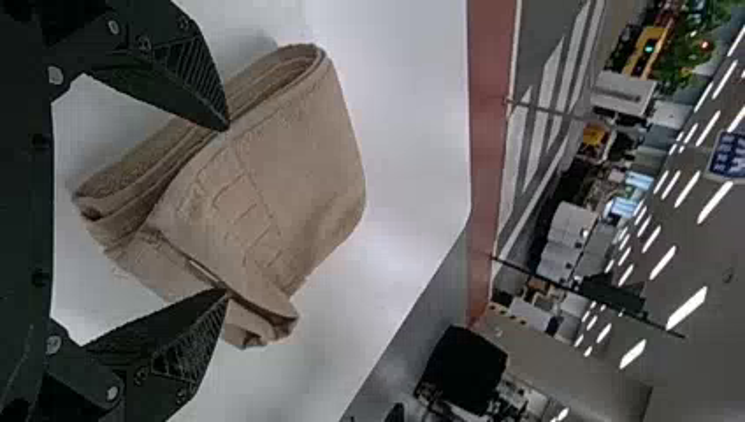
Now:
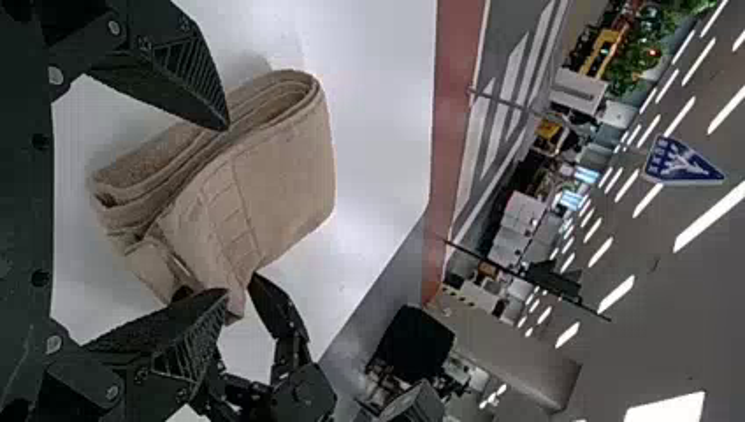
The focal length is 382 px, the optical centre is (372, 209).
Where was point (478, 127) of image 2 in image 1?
[517, 138]
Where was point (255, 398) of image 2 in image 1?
out of view
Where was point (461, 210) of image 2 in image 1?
[504, 224]
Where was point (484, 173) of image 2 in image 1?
[526, 185]
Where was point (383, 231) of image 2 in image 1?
[423, 245]
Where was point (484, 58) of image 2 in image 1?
[518, 66]
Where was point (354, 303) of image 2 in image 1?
[395, 323]
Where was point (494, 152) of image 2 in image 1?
[536, 163]
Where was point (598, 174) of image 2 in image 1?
[652, 179]
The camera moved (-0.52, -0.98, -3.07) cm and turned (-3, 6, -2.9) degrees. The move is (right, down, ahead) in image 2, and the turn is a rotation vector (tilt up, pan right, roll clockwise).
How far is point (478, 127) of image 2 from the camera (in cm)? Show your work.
Same point in image 1: (517, 138)
Lens distortion: small
Corrected for the turn = (517, 138) rotated by (3, -6, 2.9) degrees = (478, 126)
Disparity in y = 126 - 127 = -1 px, too small to triangulate
Depth ~ 420.0 cm
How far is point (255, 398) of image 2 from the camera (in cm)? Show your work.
Same point in image 1: out of view, so can't triangulate
Depth ~ 30.8 cm
